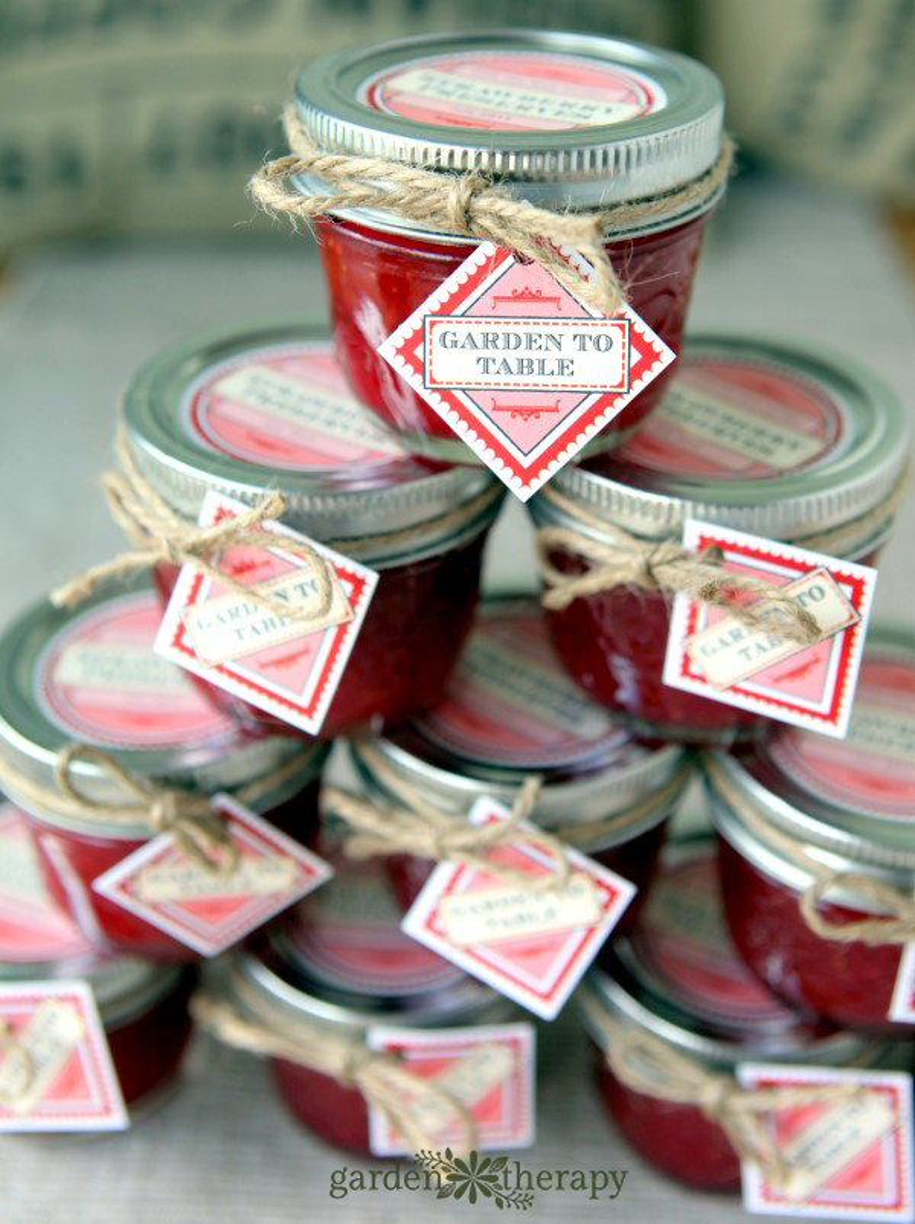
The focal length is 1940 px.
Prompt: what depth is the jute twine at (468, 208) at
(in cm)
Response: 30.6 centimetres.

Prompt: For a 8.1 centimetres opening, is the paper gift tag at (522, 362) narrow enough? True or false?
Response: True.

Prompt: How far off is the paper gift tag at (522, 362) from whoever took this picture? (in cm)
Response: 32.2 centimetres.

Prompt: Is the glass jar at (529, 154)'s width under 3 centimetres? True or false?
Response: False.

Prompt: Where along the depth axis is the glass jar rim at (532, 150), counting from the camera? (in cm)
Response: 30.9 centimetres.

Prompt: Between the jute twine at (468, 208) and the glass jar rim at (532, 150), how far is it? (in cm)
Response: 1.5 centimetres.

Prompt: Can u tell how long the label on jar lid at (513, 92) is
(in cm)
Response: 5.4 centimetres.

